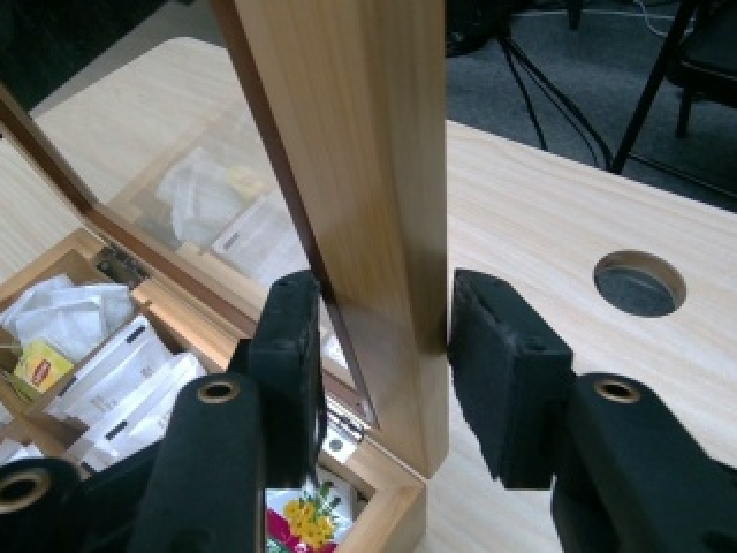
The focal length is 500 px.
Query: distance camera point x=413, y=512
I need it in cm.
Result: 17.7 centimetres
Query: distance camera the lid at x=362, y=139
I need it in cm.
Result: 6.1 centimetres
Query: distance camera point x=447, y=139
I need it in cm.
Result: 40.5 centimetres
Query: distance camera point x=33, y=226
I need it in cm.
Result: 38.7 centimetres
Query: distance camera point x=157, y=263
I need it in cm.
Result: 23.1 centimetres
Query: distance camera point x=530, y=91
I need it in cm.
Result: 148.9 centimetres
